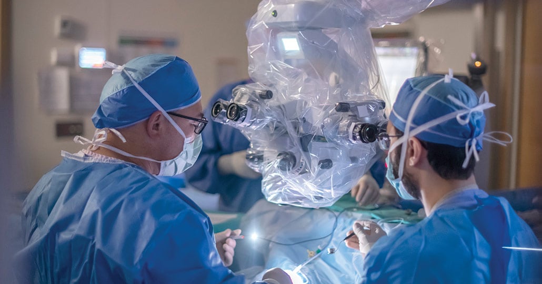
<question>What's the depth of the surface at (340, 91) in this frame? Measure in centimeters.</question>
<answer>Roughly 144.9cm.</answer>
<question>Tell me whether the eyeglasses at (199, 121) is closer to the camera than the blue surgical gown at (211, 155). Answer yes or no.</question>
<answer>yes</answer>
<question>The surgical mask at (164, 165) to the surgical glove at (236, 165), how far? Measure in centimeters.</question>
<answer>The distance is about 42.2cm.</answer>
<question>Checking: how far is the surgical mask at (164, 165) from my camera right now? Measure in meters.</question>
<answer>I'd say 1.462m.</answer>
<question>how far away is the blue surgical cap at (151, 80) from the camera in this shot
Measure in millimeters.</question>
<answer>It's roughly 1378mm from the lens.</answer>
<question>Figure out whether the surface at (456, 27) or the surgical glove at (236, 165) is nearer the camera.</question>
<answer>The surgical glove at (236, 165).</answer>
